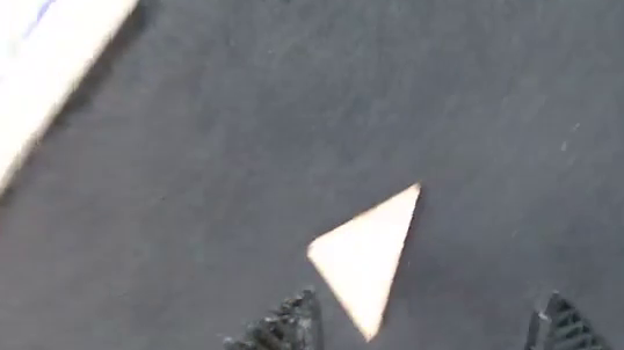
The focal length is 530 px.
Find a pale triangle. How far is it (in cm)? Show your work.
Location: (365, 257)
Edges: (316, 239), (398, 264)
Apparent size = sqrt((398 - 316)**2 + (264 - 239)**2) = 86 px
Physical size ~ 2.7 cm
Distance = focal length * physical size / apparent size = 530 * 2.7 / 86 = 16.6 cm
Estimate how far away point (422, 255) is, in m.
0.162
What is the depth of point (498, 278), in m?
0.169
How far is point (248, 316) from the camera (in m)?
0.161
